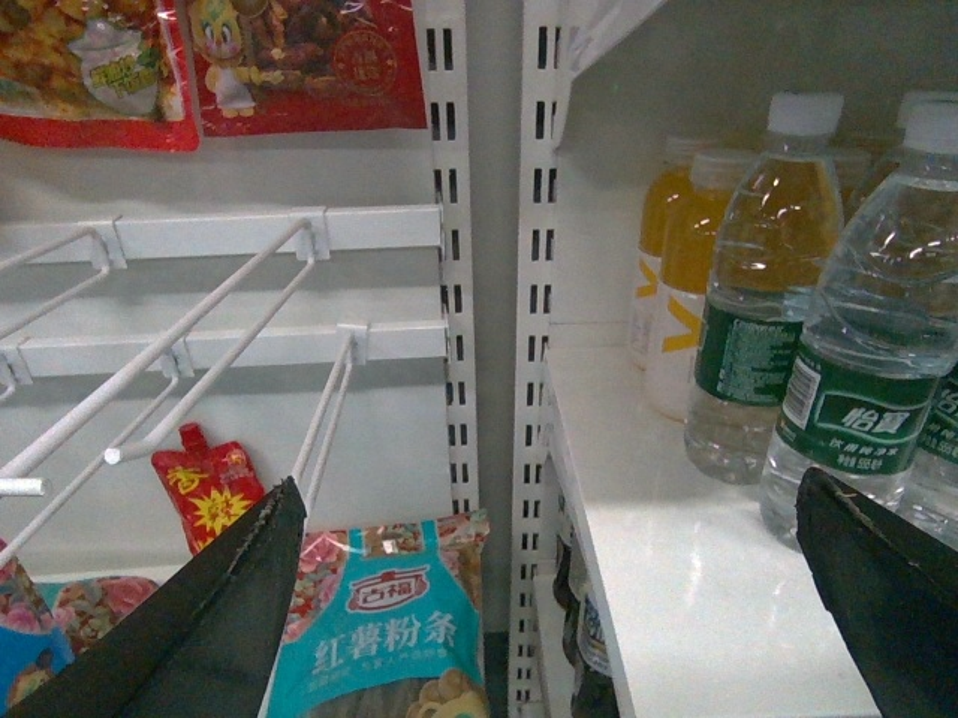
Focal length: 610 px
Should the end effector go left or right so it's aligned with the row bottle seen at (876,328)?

Right

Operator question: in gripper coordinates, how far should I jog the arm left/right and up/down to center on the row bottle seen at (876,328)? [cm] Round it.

Right: 16 cm, down: 5 cm

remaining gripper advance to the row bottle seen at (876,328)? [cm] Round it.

16 cm

